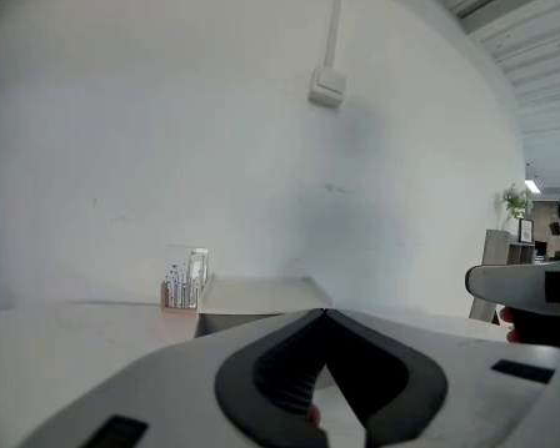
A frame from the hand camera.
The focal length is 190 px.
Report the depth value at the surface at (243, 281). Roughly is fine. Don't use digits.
four hundred twenty-two millimetres

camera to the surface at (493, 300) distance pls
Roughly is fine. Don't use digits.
seventy-two millimetres

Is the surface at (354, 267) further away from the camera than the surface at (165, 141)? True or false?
true

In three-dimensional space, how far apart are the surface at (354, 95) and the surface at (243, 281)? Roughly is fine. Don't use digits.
five hundred sixty-three millimetres

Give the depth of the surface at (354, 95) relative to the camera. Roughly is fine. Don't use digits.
four hundred thirty-five millimetres

